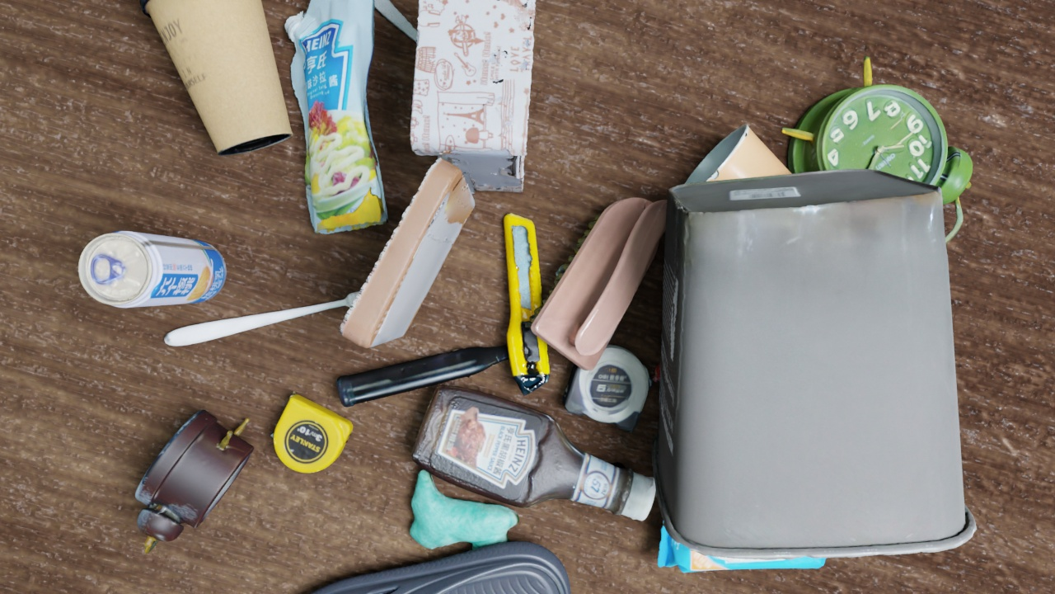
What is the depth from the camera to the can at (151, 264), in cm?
57.4
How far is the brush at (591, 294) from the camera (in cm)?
60.2
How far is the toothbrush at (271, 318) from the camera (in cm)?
63.4
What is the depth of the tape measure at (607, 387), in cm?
63.3
